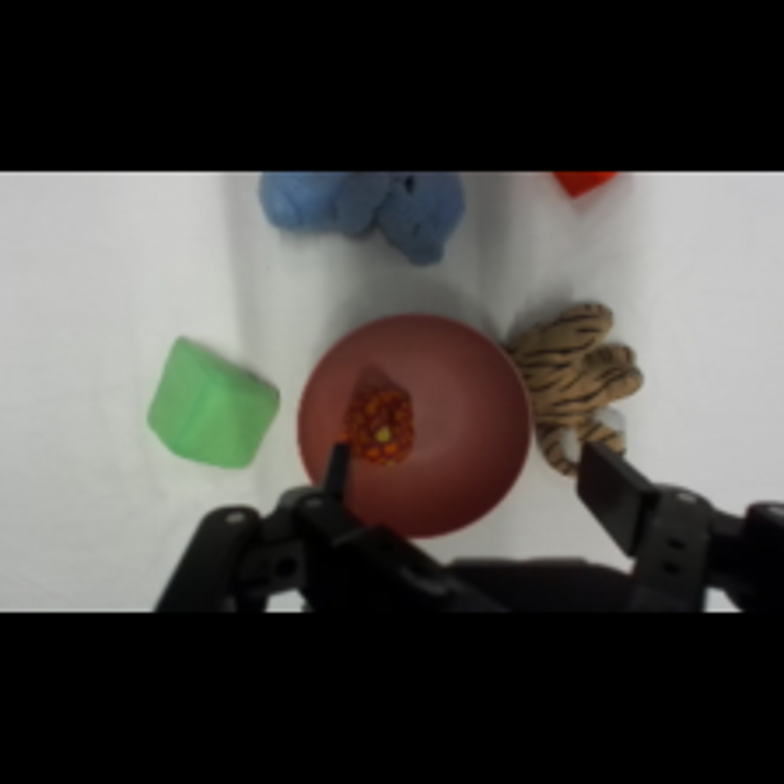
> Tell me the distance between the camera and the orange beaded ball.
34.0 cm.
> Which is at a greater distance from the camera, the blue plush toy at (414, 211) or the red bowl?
The red bowl.
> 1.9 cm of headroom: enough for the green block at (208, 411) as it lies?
No.
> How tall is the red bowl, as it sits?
5.5 cm.
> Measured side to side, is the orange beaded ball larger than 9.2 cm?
No.
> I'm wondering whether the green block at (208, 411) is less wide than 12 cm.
Yes.
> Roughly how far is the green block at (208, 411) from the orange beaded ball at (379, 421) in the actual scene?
13.3 cm.
